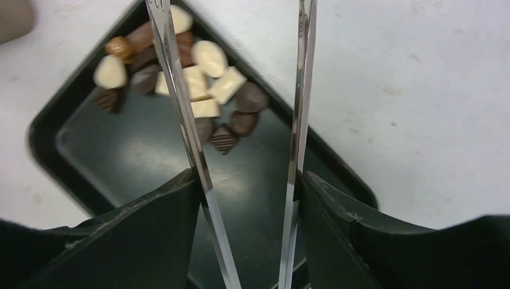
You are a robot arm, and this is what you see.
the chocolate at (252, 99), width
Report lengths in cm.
3.1 cm
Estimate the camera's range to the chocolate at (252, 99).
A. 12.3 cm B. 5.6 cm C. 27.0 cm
C
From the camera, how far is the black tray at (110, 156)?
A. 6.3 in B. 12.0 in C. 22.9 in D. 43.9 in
B
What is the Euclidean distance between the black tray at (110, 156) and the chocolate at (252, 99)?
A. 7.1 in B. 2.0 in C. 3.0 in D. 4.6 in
A
